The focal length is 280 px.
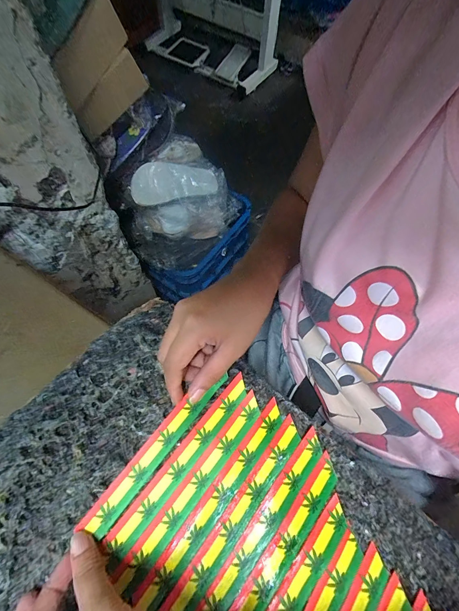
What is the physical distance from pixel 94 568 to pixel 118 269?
0.584m

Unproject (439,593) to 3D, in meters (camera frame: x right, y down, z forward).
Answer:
(0.152, 0.208, 0.202)

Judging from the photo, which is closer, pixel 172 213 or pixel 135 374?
pixel 135 374

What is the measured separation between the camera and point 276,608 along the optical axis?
7.61 inches

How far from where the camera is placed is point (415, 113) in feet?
0.549

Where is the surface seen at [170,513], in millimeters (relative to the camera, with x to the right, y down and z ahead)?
(-46, 162, 217)

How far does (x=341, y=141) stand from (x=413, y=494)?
0.387 meters

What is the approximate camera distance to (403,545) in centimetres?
21.3

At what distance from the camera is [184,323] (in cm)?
21.5

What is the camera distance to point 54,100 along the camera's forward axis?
375 mm

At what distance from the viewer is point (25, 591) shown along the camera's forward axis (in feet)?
0.644

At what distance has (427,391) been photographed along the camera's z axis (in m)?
0.193

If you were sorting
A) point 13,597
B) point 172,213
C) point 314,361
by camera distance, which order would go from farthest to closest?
1. point 172,213
2. point 314,361
3. point 13,597

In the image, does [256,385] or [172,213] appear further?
[172,213]

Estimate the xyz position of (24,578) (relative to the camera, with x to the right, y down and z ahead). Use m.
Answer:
(-0.147, 0.196, 0.199)

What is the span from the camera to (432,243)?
174 mm

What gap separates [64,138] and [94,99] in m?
0.183

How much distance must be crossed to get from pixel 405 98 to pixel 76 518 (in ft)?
1.218

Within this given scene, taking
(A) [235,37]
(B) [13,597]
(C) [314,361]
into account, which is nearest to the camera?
(B) [13,597]

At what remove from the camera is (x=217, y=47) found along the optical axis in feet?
5.882

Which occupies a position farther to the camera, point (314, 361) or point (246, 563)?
point (314, 361)

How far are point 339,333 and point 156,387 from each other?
0.586ft

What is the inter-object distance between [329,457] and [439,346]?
127 mm
